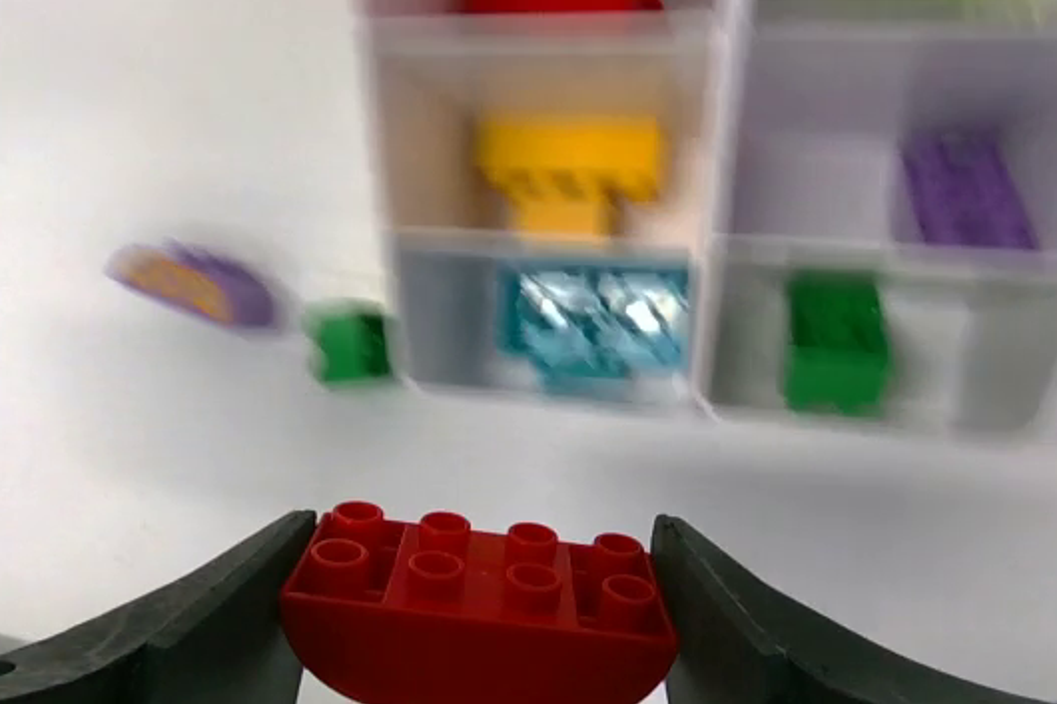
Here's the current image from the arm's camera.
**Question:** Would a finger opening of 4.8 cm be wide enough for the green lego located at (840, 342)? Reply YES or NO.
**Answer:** YES

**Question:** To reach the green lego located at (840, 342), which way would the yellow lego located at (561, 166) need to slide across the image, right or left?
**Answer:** right

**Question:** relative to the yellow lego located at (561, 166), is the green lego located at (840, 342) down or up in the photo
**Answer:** down

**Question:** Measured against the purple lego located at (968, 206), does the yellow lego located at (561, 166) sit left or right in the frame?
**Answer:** left

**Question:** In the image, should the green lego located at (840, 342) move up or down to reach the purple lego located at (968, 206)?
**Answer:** up

